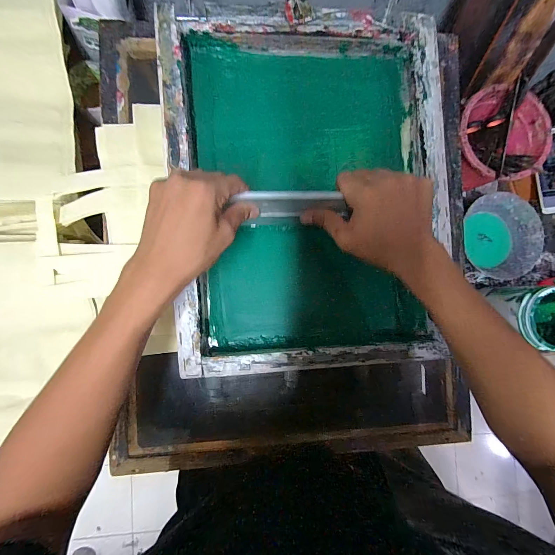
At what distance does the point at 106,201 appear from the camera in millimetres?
373

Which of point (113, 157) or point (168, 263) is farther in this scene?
point (113, 157)

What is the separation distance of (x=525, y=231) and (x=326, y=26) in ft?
1.606

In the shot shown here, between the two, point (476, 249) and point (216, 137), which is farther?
point (476, 249)

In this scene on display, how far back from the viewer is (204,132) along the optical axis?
0.377 m

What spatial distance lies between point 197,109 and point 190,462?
1.546ft

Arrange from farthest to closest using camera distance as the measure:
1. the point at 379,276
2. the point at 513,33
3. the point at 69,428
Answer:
the point at 513,33 → the point at 379,276 → the point at 69,428

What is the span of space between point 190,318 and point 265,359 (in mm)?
102

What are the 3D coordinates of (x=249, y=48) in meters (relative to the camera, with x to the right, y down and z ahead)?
(-0.037, -0.305, 0.384)

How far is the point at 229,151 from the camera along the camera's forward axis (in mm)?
383

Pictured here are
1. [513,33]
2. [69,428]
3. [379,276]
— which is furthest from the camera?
[513,33]

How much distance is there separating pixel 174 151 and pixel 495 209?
1.868 ft

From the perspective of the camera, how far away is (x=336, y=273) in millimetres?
373

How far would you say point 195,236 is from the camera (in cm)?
23.9

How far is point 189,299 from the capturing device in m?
0.331

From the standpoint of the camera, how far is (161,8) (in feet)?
1.115

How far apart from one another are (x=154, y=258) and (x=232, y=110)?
0.862 feet

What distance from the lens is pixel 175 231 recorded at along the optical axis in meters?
0.234

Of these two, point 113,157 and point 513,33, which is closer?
point 113,157

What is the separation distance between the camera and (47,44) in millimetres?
424

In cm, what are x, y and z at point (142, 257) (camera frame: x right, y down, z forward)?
(-11.5, -1.7, 24.1)

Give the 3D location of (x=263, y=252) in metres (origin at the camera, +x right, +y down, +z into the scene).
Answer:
(-0.018, -0.033, 0.377)

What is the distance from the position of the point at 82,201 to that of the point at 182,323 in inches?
8.66
